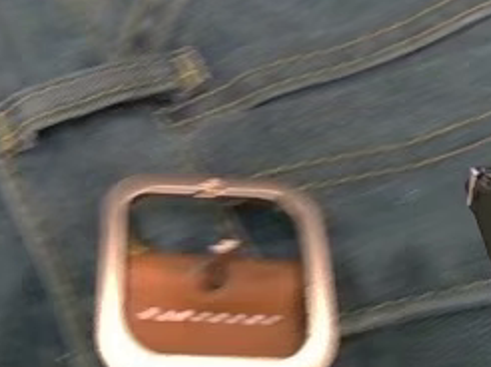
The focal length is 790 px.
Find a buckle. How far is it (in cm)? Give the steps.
Location: (138, 366)
Edges: (97, 279), (333, 287)
Span in pixels = sqrt((333 - 97)^2 + (287 - 279)^2) = 236 px
Actual span ≈ 3.9 cm
Depth = focal length * actual span / span in pixels = 790 * 3.9 / 236 = 13.1 cm
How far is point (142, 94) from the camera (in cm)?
17.8
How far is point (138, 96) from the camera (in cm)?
17.8
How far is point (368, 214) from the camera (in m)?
0.15
